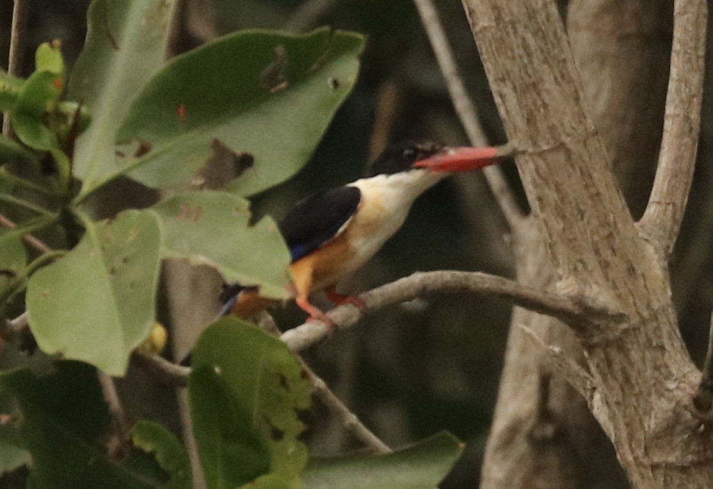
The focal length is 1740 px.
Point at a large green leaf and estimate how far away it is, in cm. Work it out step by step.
Pixel: (242, 105)
Edge pixels: (119, 163), (357, 61)
Size in the image = √((357 - 119)² + (163 - 61)²) = 259 px
True size ≈ 13.8 cm
Distance from the camera = focal length × true size / size in the image = 1740 × 13.8 / 259 = 92.7 cm
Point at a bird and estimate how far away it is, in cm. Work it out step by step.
Pixel: (355, 222)
Edge pixels: (221, 314), (508, 144)
Size in the image = √((508 - 221)² + (314 - 144)²) = 334 px
True size ≈ 24.6 cm
Distance from the camera = focal length × true size / size in the image = 1740 × 24.6 / 334 = 128.2 cm
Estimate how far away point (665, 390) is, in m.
1.070
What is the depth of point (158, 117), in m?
0.929
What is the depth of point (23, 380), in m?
0.912
